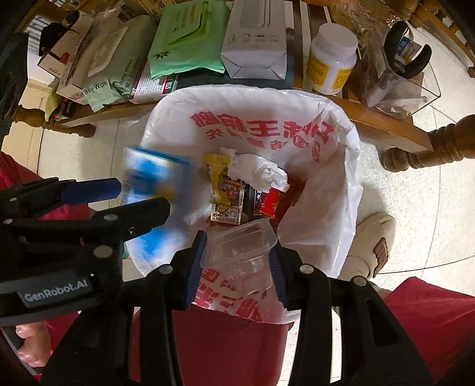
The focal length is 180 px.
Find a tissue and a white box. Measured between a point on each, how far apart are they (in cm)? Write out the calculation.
Tissue: at (261, 173), depth ≈ 28.0 cm
White box: at (254, 44), depth ≈ 13.4 cm
Gap across the image ≈ 11.5 cm
Depth gap = 28.0 - 13.4 = 14.6 cm
Total distance = √(gap across the image² + depth gap²) = √(11.5² + 14.6²) = 18.6 cm
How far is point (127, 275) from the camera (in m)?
0.49
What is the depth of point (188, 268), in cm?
7.8
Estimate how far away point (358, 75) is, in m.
0.17
